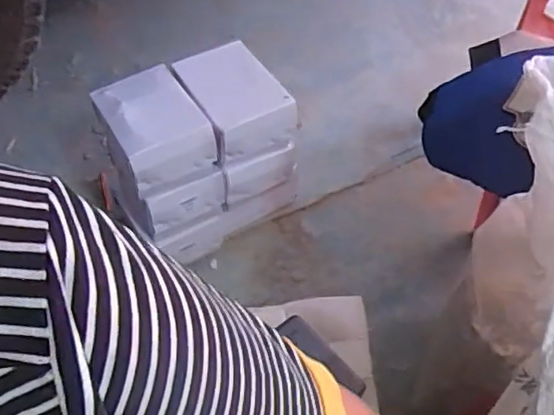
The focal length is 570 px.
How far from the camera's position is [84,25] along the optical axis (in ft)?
5.032

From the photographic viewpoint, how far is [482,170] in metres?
0.885

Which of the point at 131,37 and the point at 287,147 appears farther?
the point at 131,37

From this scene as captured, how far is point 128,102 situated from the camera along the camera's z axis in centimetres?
86.2

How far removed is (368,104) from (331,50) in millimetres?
211

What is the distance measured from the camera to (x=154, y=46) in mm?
1497

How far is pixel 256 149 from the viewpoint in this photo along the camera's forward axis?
0.903 meters

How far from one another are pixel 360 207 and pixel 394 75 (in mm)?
359

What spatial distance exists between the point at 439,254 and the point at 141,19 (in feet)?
3.426

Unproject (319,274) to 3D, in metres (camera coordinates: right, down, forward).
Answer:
(0.077, 0.122, 1.041)

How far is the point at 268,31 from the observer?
1.533 metres

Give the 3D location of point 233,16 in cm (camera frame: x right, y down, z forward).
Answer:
(-11.8, -52.7, 158.0)

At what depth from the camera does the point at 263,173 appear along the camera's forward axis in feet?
3.162

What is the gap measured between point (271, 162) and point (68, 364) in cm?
79.0

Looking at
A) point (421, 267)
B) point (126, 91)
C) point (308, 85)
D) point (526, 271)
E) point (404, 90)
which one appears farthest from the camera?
point (308, 85)

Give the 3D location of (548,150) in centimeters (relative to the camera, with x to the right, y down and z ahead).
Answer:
(21.8, -4.6, 46.0)

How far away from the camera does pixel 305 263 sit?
1.061 meters

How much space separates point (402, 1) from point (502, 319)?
3.631 feet

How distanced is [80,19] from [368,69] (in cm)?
79.6

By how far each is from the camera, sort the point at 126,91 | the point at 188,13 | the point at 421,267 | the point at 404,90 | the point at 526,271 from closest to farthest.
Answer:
the point at 526,271 < the point at 126,91 < the point at 421,267 < the point at 404,90 < the point at 188,13

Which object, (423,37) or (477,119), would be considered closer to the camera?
(477,119)

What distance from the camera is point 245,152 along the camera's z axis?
0.892 metres

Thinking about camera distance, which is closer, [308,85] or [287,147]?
[287,147]
